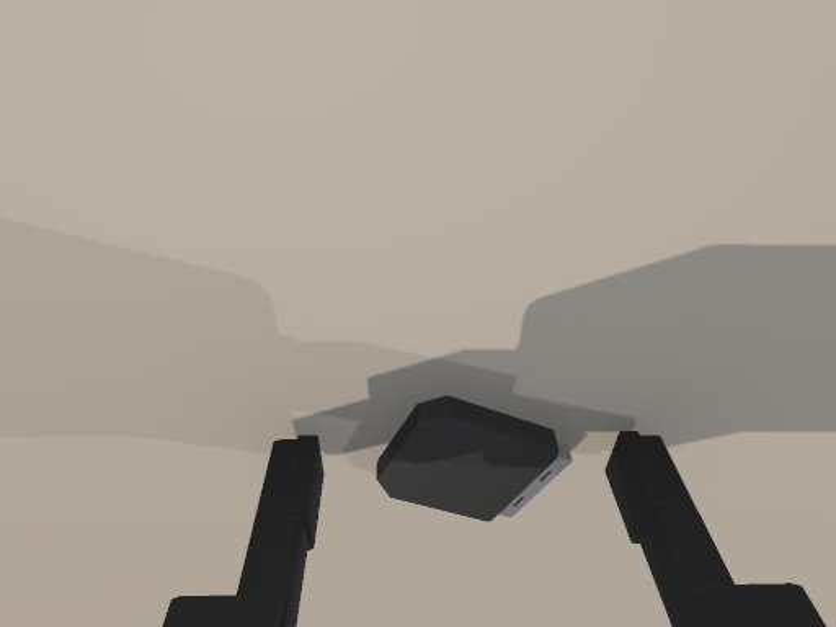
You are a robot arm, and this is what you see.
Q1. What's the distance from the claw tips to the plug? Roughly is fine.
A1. The gap is 6 millimetres.

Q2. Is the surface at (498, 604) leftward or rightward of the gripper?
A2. That's right.

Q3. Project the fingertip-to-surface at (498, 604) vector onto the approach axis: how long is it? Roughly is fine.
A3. About 7 millimetres, forward only.

